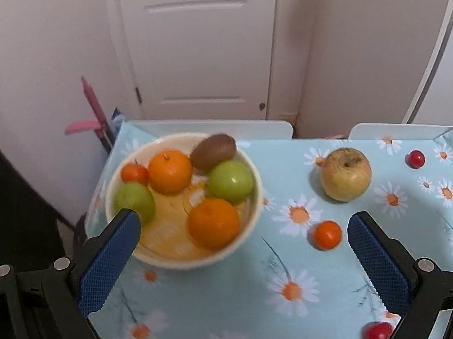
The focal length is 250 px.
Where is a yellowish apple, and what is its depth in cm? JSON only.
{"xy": [346, 174], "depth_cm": 28.4}
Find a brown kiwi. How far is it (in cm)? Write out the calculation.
Location: (213, 151)
Opposite edges: (192, 164), (234, 139)
Size in the image = sqrt((234 - 192)**2 + (164 - 139)**2) = 49 px
Real size ~ 6.3 cm
Distance from the camera = focal length * real size / size in the image = 250 * 6.3 / 49 = 32.1 cm
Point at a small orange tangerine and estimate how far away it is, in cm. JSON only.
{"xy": [326, 235], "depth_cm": 25.8}
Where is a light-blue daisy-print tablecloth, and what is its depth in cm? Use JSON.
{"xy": [267, 316], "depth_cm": 21.5}
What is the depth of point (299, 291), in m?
0.235
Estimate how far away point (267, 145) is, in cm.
39.1
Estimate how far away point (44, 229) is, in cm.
39.5
